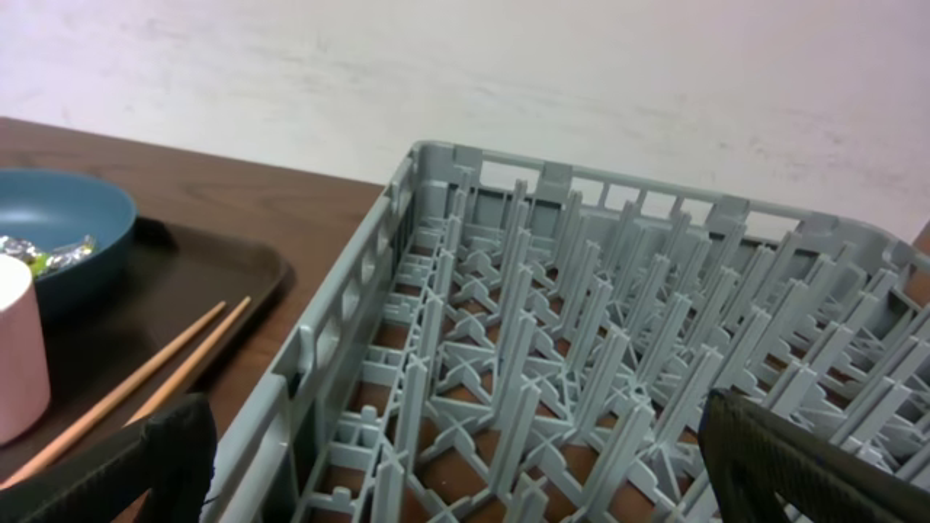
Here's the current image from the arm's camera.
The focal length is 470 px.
- What's the distance to the chopsticks located at (135, 378) from the camera position? Answer in millimetres. Just the number.
= 286
- For alignment with the rack located at (581, 347), what lateral step should the arm take? Answer in millimetres.
= right 85
- Let me know the depth of the rack located at (581, 347). Answer in millimetres. Just the number.
= 338
- right shift needed to reach the chopsticks located at (135, 378)? Reply YES or NO.
= NO.
